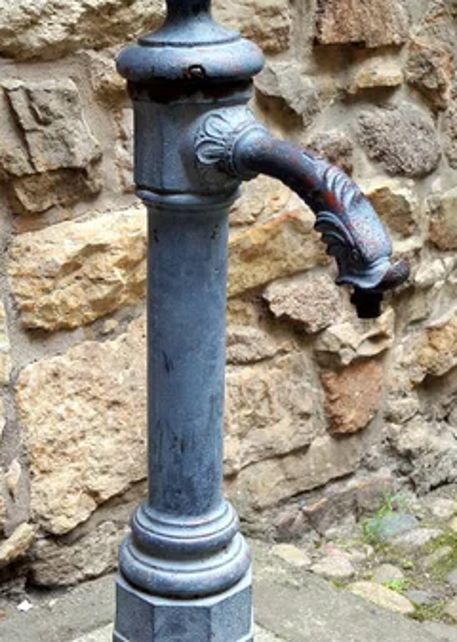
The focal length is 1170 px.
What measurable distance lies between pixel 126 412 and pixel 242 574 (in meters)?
0.54

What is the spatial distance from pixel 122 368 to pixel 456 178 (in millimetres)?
957

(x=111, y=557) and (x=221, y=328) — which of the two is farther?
(x=111, y=557)

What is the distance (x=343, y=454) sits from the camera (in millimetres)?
2426

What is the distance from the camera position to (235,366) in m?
2.16

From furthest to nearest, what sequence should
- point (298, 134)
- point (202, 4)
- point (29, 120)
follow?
point (298, 134) > point (29, 120) > point (202, 4)

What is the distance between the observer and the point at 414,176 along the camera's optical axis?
7.87ft

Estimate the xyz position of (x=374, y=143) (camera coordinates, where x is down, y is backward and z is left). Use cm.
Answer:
(-34, -229, -28)

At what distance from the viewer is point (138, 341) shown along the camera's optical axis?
1.95 meters

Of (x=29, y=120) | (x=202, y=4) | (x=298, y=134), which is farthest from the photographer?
(x=298, y=134)

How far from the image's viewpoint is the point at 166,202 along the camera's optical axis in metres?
1.32

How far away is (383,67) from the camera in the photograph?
2.27 metres

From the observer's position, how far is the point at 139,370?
196cm

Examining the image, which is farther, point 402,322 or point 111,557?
point 402,322

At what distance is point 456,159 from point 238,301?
66 cm

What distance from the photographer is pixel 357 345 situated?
7.69ft

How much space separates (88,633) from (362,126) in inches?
43.2

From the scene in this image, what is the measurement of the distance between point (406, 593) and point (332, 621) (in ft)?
1.60

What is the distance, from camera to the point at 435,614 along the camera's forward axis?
2.20 meters

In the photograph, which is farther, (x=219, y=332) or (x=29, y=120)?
(x=29, y=120)

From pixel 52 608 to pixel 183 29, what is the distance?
98 cm

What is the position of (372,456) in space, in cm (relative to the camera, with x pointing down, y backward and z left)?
(29, -250, -31)

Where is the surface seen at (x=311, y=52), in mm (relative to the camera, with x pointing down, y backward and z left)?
(-489, -2149, -150)
